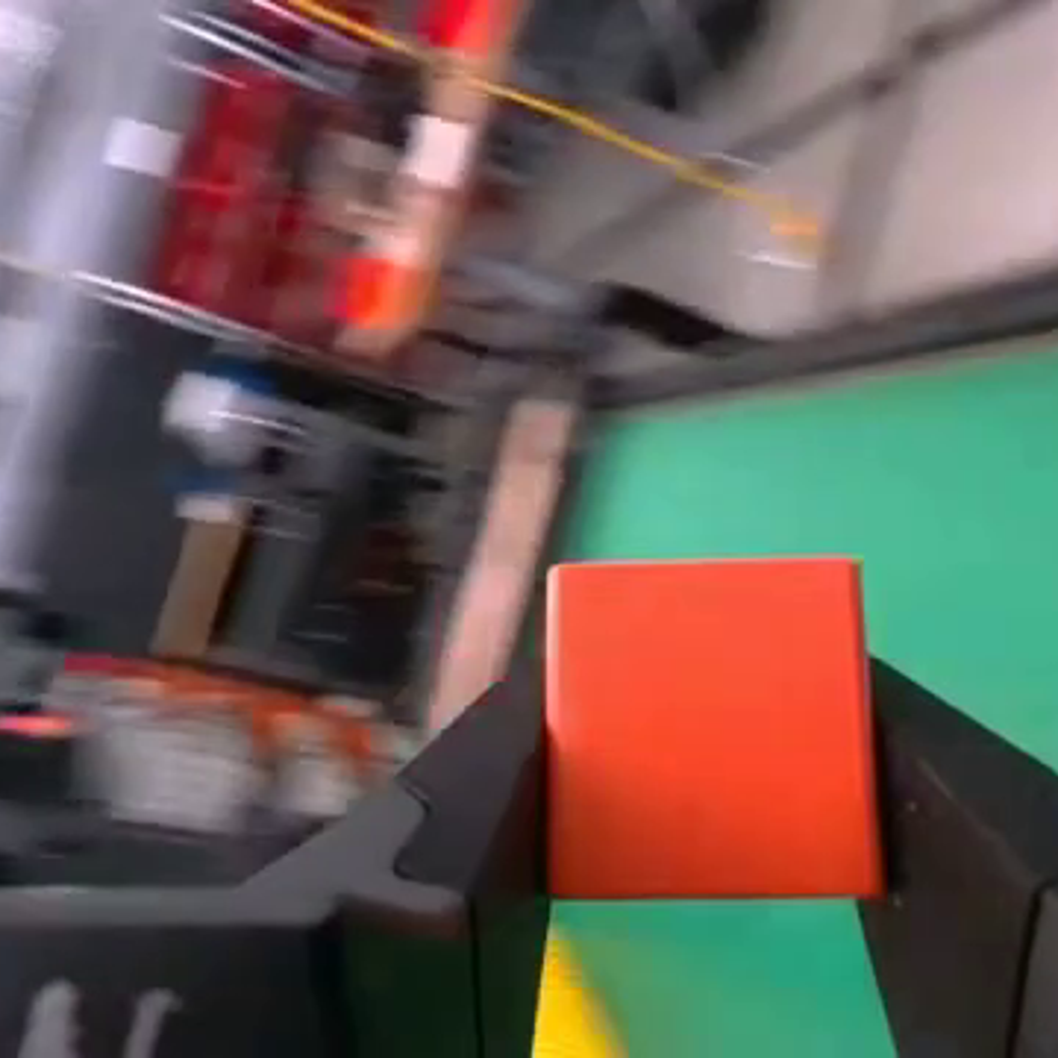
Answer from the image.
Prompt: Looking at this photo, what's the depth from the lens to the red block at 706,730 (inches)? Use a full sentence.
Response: The red block at 706,730 is at a depth of 3.3 in.

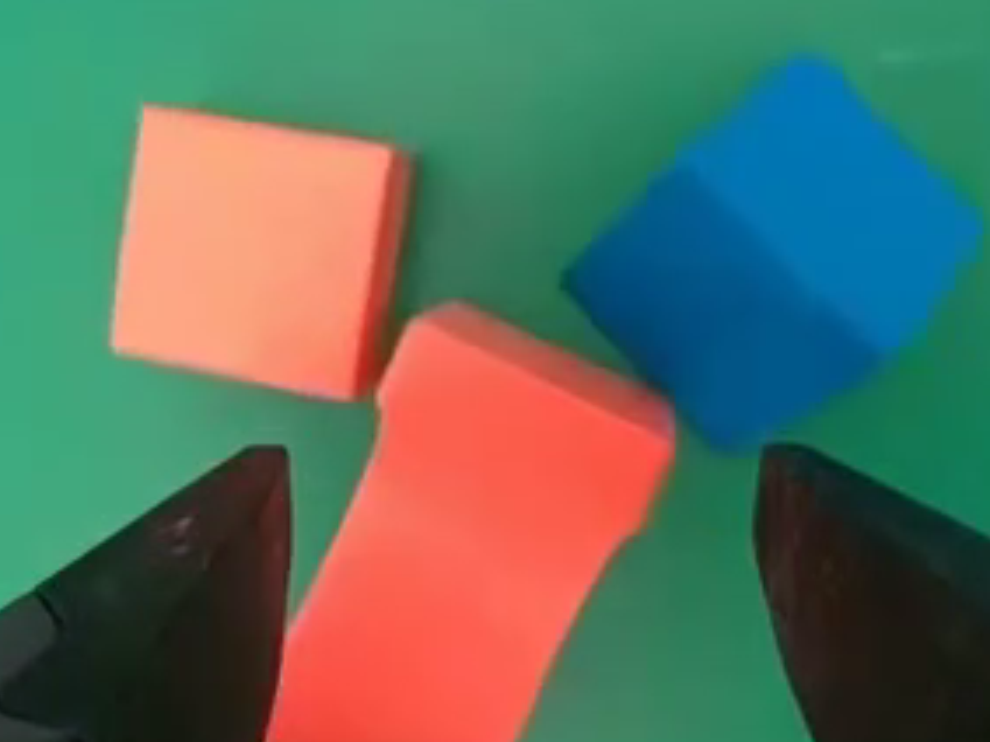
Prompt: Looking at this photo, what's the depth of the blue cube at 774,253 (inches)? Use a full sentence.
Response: The blue cube at 774,253 is at a depth of 4.6 in.

